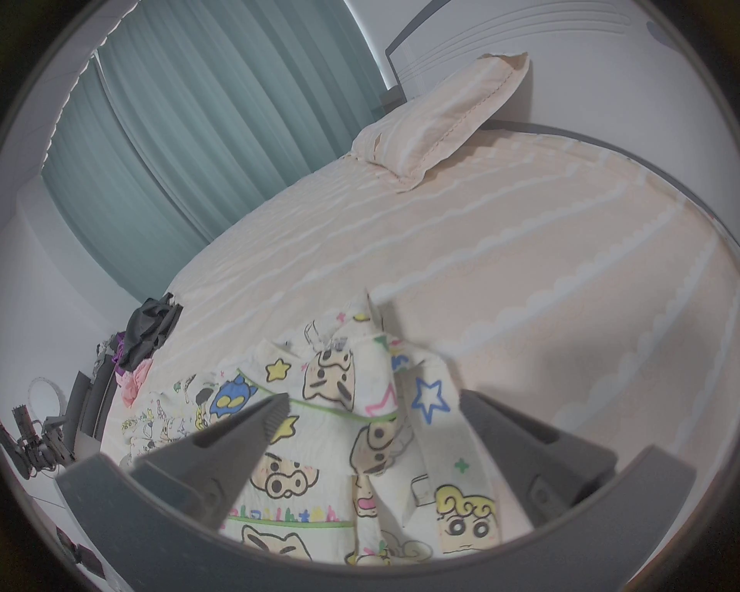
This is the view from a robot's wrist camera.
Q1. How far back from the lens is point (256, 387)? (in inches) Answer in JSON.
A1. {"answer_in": 5.5}

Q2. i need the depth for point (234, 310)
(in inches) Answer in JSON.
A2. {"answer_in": 11.8}

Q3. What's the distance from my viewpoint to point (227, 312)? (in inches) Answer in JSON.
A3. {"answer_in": 12.1}

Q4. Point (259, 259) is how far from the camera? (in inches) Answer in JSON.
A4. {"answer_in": 15.6}

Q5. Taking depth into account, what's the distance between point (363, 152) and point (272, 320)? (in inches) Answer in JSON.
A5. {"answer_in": 24.0}

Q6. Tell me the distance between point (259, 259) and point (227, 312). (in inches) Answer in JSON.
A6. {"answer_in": 5.5}

